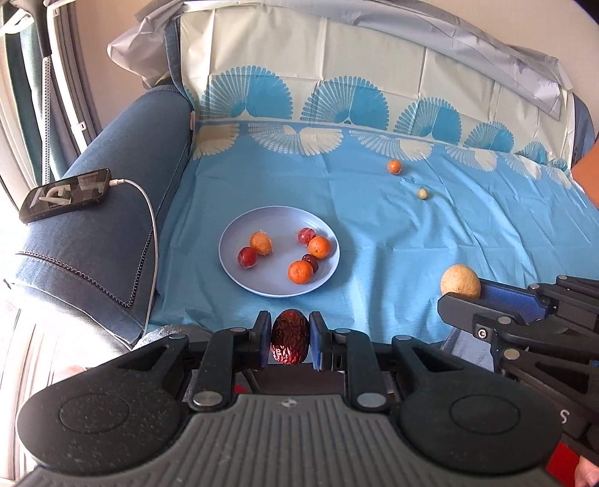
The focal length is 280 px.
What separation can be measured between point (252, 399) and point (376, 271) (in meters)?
0.415

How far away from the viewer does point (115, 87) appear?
0.770m

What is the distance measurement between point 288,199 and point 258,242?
16.5 cm

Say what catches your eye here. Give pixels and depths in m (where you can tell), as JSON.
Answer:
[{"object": "pale lavender plate", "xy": [240, 274], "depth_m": 0.429}, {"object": "white charging cable", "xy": [155, 242]}, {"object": "light blue cloth", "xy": [393, 232], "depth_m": 0.519}, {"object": "black phone", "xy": [66, 195], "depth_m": 0.300}, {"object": "small orange fruit", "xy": [394, 166], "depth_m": 0.638}, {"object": "wrinkled dark red date", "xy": [290, 337], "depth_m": 0.128}]

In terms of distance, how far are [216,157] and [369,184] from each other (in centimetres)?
38.6

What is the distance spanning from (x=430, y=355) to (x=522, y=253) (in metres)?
0.652

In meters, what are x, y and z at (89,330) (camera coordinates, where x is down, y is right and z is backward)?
(0.106, -0.267, -0.287)

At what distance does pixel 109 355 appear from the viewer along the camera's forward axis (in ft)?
1.160

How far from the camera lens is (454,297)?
0.462 ft

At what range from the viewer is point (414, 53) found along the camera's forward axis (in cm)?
62.7

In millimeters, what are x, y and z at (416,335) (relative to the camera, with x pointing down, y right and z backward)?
(130, 190, -380)

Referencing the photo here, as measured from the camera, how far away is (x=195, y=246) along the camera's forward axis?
46.2cm

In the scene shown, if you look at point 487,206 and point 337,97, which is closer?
point 487,206

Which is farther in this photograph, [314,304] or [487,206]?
[487,206]

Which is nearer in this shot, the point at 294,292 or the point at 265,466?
the point at 265,466

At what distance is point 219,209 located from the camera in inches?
21.00

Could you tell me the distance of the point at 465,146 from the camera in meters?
0.814

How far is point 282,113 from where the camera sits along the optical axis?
28.87 inches
